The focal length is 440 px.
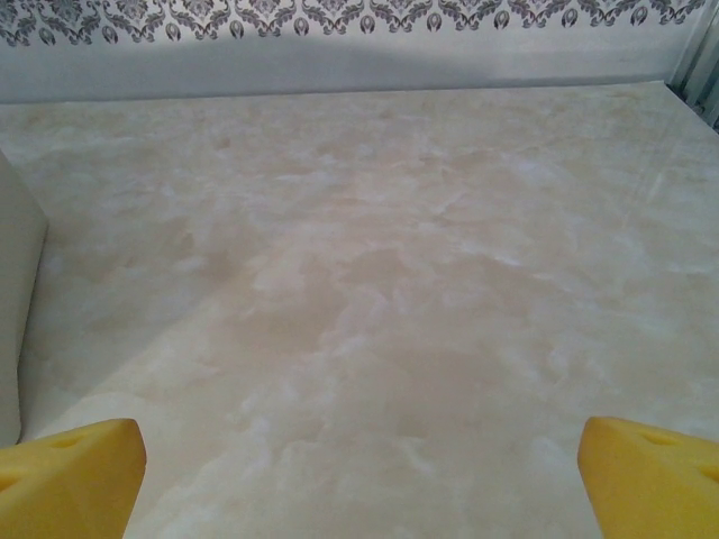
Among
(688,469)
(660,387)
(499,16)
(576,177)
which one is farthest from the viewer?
(499,16)

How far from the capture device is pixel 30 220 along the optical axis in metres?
0.253

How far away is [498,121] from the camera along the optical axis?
1.141 feet

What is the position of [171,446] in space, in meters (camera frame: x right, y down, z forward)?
(-0.076, 0.069, 0.177)

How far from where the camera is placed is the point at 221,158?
325 millimetres

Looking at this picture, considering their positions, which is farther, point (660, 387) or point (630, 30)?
point (630, 30)

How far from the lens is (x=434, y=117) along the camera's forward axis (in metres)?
0.356

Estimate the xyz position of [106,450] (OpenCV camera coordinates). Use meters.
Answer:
(-0.047, 0.033, 0.081)

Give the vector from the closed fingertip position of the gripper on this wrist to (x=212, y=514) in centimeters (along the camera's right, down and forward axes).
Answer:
(-5.4, 5.2, 6.5)

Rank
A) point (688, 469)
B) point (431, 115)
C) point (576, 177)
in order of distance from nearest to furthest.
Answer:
1. point (688, 469)
2. point (576, 177)
3. point (431, 115)

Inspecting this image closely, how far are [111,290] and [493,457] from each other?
0.680 feet

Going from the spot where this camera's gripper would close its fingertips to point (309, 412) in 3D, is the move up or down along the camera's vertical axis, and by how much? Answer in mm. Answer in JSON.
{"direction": "down", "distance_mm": 23}

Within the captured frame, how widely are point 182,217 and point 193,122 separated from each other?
0.127 m

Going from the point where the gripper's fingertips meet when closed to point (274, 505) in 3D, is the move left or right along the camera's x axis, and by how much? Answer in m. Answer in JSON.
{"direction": "left", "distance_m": 0.032}

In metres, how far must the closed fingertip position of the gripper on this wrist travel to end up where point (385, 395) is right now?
0.097

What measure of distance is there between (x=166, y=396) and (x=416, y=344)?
0.113m

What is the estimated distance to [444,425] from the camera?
7.03 inches

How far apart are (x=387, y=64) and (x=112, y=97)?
0.276 meters

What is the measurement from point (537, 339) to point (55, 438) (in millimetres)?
187

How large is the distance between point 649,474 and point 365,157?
0.902 feet

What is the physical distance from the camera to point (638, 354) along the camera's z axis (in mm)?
197

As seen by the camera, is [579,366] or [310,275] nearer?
[579,366]

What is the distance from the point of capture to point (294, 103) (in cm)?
38.1

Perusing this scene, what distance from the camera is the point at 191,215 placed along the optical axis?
28.0 cm

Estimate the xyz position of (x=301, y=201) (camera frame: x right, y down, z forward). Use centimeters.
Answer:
(-3.7, -4.7, 28.5)

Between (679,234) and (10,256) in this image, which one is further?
(679,234)

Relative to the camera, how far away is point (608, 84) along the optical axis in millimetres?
387
